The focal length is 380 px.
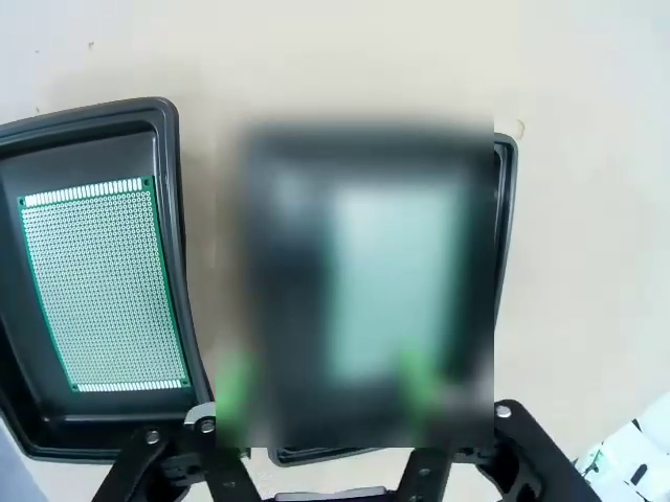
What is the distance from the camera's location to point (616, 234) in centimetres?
27.0

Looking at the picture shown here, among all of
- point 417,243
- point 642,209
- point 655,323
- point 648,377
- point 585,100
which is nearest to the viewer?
point 417,243

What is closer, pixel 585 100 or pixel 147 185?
pixel 147 185

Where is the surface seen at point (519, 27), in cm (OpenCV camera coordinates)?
(11.9, -14.6, 19.0)

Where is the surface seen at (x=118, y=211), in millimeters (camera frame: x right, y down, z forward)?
(-104, -21, 163)

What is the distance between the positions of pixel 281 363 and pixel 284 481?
20.5 centimetres

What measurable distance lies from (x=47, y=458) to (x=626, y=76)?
1.689 feet

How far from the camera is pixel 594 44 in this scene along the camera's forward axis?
0.21m

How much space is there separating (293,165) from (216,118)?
9.3 centimetres

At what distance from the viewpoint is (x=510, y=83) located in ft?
0.66

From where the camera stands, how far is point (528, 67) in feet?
0.66

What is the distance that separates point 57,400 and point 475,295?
9.46 inches

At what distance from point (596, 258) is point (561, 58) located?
16.8cm

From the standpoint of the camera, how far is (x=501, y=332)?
257 mm

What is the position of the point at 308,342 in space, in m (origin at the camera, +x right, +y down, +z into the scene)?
(-0.006, 0.023, 0.096)

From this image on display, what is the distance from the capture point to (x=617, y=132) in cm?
23.8

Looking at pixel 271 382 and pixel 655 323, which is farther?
pixel 655 323

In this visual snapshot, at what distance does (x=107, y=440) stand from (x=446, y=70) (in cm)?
29.2

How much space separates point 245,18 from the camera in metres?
0.15

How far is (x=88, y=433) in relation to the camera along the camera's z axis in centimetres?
18.1

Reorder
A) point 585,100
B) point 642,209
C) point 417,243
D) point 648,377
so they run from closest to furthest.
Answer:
point 417,243 → point 585,100 → point 642,209 → point 648,377

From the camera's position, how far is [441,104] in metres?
0.19

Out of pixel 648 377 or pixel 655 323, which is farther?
pixel 648 377
